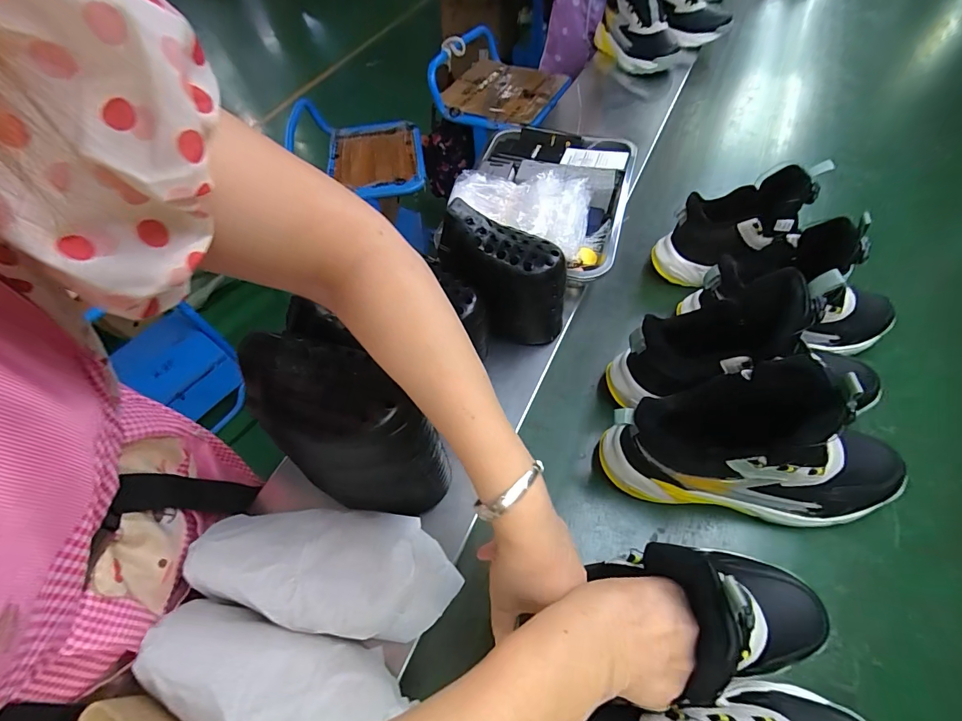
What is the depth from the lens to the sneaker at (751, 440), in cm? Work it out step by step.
Edges: (599, 465), (859, 384)
Actual span across the line of sight ≈ 25.8 cm
Span in pixels = √((859 − 599)² + (465 − 384)²) = 272 px
Focal length ≈ 410 px
Distance from the camera = focal length × actual span ÷ span in pixels = 410 × 25.8 ÷ 272 = 38.9 cm
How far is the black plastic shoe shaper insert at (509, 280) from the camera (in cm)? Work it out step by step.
Edges: (438, 248), (563, 308)
Actual span across the line of sight ≈ 17.1 cm
Span in pixels = √((563 − 438)² + (308 − 248)²) = 139 px
Distance from the camera = focal length × actual span ÷ span in pixels = 410 × 17.1 ÷ 139 = 50.4 cm
